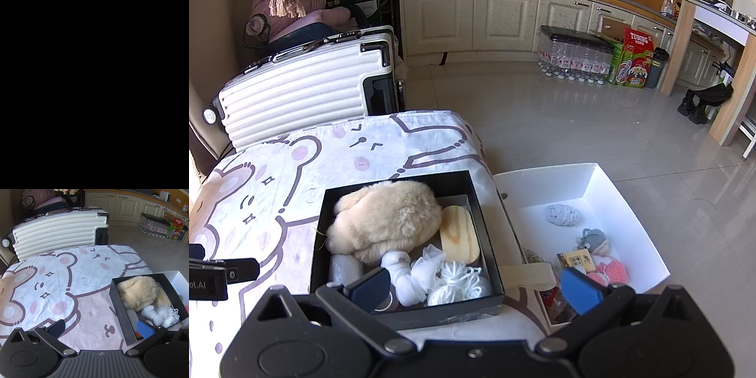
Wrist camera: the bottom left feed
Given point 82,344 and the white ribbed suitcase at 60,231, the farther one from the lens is the white ribbed suitcase at 60,231.
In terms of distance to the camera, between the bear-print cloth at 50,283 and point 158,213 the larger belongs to point 158,213.
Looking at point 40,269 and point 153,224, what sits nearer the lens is point 40,269.
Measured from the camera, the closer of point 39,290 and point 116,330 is point 116,330.
